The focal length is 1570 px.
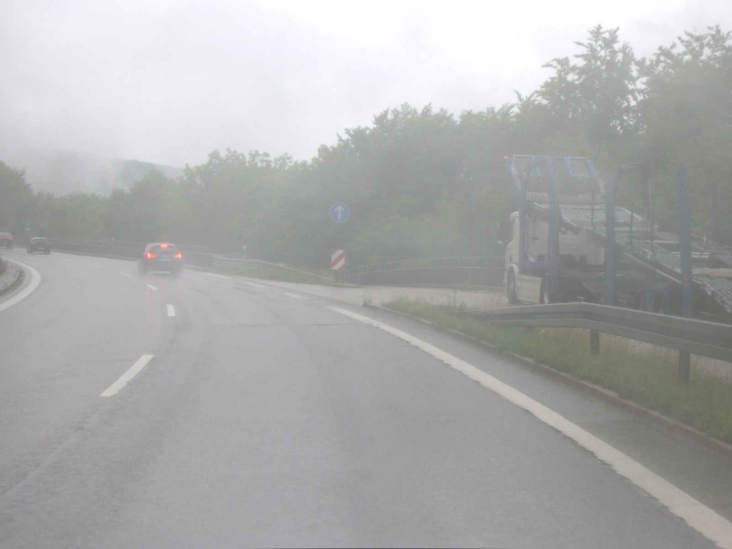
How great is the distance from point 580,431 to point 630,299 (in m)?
21.6

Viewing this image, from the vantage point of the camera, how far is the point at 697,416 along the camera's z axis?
40.8 feet

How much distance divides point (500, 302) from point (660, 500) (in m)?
17.7

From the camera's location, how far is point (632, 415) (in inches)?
552

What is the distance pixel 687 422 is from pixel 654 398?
4.63 ft

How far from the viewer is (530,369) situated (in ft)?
63.1

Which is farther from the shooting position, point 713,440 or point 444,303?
point 444,303

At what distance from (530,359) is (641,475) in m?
9.67

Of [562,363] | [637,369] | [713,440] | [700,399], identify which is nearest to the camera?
[713,440]

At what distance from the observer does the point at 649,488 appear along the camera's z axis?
998cm

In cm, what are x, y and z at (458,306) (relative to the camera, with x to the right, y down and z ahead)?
(189, 65, 3189)

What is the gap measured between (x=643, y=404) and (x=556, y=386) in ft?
9.14

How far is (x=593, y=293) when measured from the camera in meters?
38.3

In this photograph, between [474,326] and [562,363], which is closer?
[562,363]

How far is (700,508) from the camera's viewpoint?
29.4ft

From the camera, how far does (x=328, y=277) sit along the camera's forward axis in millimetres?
61342

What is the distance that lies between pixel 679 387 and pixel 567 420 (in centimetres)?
181

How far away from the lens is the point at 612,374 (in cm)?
1617

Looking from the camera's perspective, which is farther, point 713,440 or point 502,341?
point 502,341

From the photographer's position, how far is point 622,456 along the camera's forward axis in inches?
444

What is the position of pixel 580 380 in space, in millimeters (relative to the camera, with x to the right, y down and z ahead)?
(2320, 1135, 16923)

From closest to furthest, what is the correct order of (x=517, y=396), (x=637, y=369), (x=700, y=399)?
(x=700, y=399) → (x=517, y=396) → (x=637, y=369)

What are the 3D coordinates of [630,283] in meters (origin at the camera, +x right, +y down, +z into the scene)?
(5.65, 0.19, 33.48)
